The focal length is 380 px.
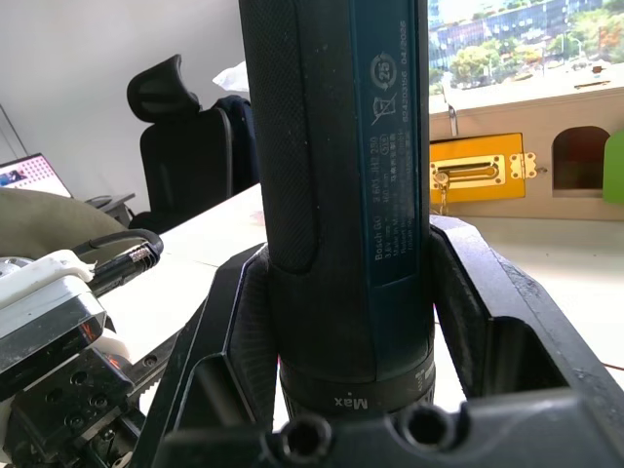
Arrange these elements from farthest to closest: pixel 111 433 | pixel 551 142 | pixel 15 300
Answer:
1. pixel 551 142
2. pixel 111 433
3. pixel 15 300

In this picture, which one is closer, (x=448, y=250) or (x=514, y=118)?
(x=448, y=250)

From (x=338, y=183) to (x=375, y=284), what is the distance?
0.066ft

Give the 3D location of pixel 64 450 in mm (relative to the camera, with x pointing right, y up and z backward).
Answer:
(-90, -79, -138)

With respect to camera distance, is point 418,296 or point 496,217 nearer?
point 418,296

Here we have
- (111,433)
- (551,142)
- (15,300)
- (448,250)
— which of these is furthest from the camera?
(551,142)

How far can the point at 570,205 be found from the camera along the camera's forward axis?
1.172ft

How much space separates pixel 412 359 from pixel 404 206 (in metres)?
0.034

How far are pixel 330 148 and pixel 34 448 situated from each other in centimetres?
15.5

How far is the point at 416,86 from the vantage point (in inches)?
2.61

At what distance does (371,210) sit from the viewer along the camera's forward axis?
6.8 centimetres

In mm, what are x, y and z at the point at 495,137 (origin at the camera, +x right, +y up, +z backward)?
(167, 86, -345)

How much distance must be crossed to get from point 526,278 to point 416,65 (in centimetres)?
4.1

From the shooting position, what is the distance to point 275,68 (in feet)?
0.214

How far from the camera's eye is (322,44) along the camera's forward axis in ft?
0.201

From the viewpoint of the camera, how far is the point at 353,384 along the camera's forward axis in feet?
0.261

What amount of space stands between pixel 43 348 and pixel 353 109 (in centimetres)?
11.8

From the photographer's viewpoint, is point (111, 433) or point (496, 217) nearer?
point (111, 433)

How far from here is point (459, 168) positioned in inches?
14.67

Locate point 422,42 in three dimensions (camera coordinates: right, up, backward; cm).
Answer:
(1.9, 3.3, -6.5)

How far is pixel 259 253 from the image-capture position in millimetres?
87

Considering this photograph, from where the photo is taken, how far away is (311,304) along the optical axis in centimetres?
7.5

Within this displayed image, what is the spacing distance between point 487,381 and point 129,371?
155 mm
